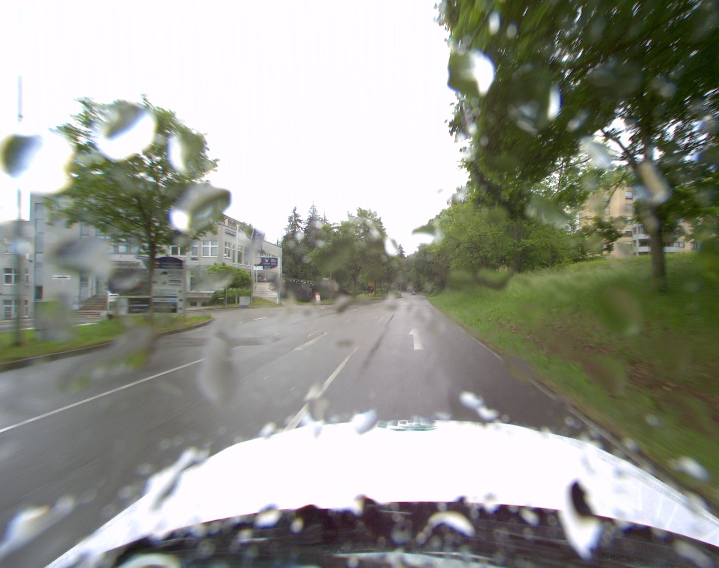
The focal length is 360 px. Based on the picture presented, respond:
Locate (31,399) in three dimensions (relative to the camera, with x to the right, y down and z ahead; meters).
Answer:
(-4.66, 1.64, 5.76)

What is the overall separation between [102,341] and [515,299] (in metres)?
16.6

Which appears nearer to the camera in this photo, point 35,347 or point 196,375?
point 196,375

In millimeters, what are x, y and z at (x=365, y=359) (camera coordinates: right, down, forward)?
(159, 1591, 7644)

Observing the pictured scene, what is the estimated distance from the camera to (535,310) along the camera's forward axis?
13.9 metres

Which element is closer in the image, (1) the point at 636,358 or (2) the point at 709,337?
(2) the point at 709,337

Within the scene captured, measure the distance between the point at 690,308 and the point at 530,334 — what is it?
4.54m

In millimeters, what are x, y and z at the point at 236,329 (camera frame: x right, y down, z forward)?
(-4630, 1736, 14411)

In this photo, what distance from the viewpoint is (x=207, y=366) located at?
745cm

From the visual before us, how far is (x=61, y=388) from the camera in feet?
20.9

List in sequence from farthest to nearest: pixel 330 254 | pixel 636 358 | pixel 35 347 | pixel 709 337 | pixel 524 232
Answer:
pixel 330 254, pixel 524 232, pixel 35 347, pixel 636 358, pixel 709 337

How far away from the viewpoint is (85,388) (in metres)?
6.24

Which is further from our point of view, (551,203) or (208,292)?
(208,292)

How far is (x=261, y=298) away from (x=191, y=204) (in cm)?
2992

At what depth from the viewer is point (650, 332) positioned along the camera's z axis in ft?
23.4

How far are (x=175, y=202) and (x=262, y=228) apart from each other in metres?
30.3

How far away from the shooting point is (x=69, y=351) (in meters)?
9.49

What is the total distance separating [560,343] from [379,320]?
28.2ft

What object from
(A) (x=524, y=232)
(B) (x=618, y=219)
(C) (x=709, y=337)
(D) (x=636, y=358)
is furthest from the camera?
(A) (x=524, y=232)

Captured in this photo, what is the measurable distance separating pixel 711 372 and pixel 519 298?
1267cm

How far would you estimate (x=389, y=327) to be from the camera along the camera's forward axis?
13604 mm

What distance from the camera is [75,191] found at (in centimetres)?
1191

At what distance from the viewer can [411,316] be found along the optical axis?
1851cm
